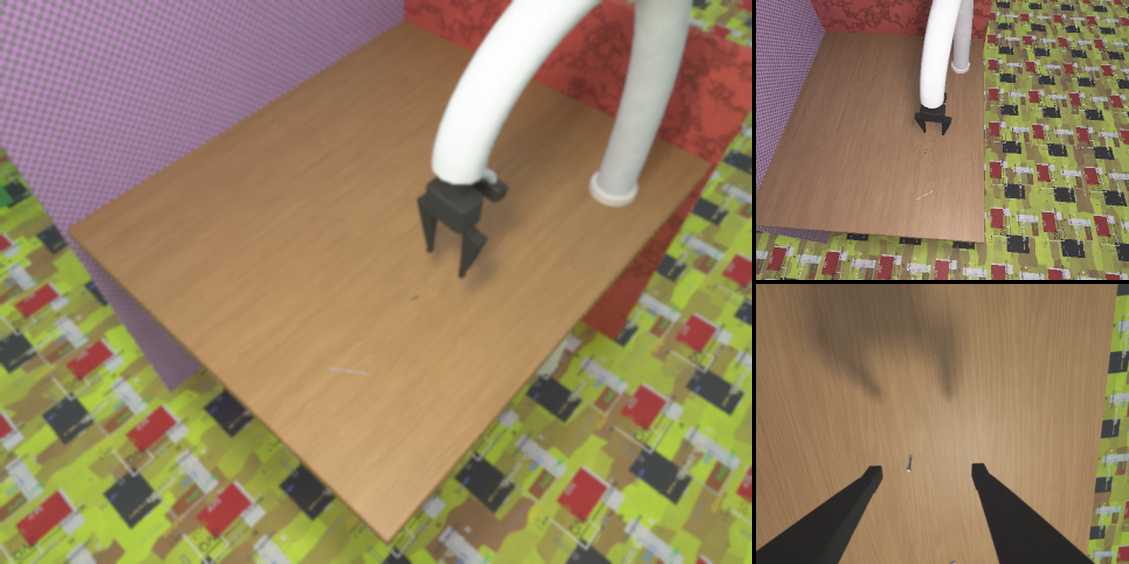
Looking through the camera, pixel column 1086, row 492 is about 24.8cm away.
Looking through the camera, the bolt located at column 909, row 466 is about 23.2cm away.
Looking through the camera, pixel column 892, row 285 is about 18.7cm away.
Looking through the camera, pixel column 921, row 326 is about 19.6cm away.
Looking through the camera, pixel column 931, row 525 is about 25.9cm away.
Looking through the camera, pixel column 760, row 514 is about 25.2cm away.
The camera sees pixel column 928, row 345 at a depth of 20.1cm.
